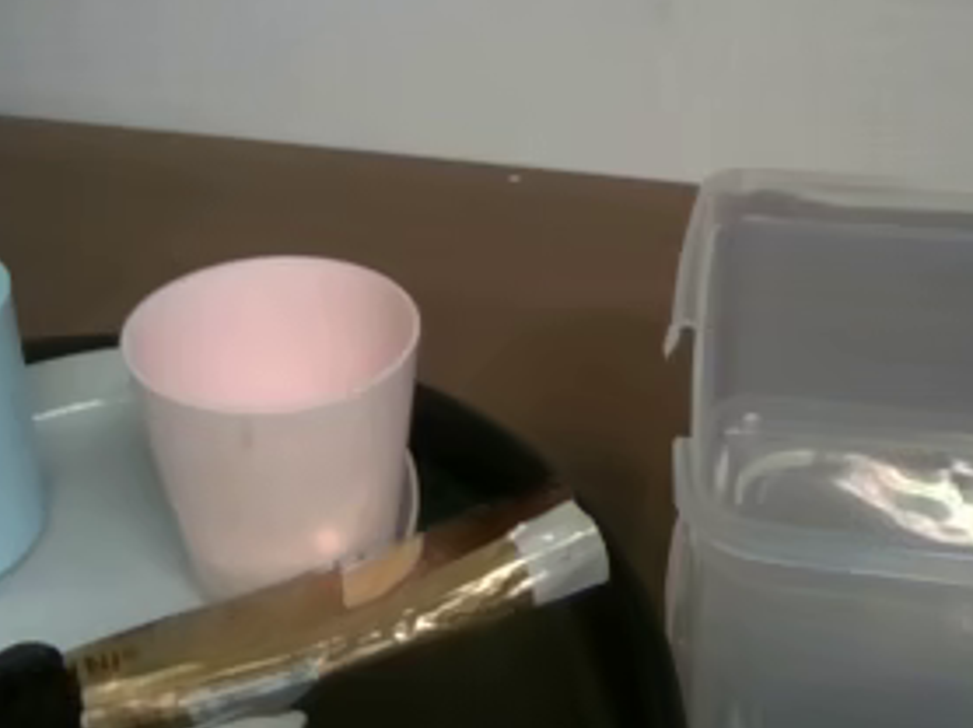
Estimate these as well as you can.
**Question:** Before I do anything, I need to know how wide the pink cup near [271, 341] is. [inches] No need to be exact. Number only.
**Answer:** 3

